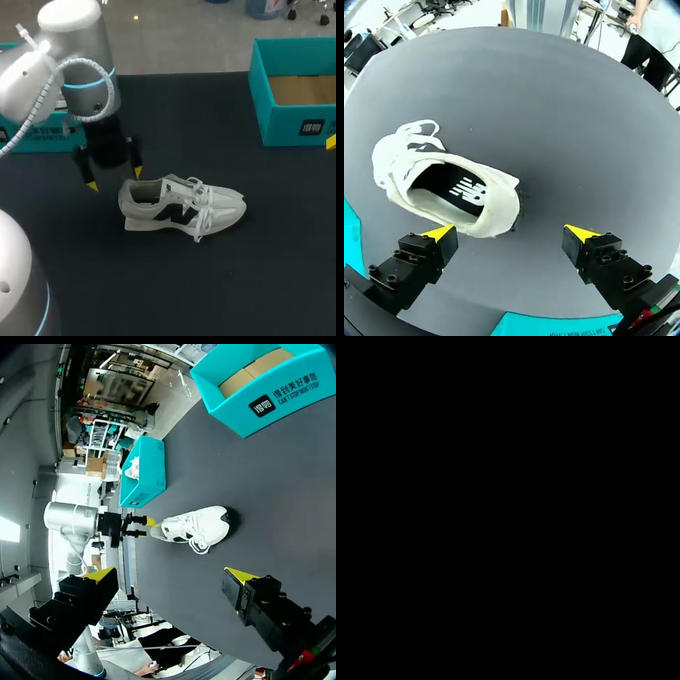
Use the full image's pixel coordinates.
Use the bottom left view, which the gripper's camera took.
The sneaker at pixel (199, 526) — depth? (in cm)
38.0cm
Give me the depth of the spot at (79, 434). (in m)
2.734m
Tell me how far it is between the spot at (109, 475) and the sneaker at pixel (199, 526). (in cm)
282.2cm
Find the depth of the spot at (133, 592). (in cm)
131.6cm
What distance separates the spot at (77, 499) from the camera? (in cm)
429.9cm
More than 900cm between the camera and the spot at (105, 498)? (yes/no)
no
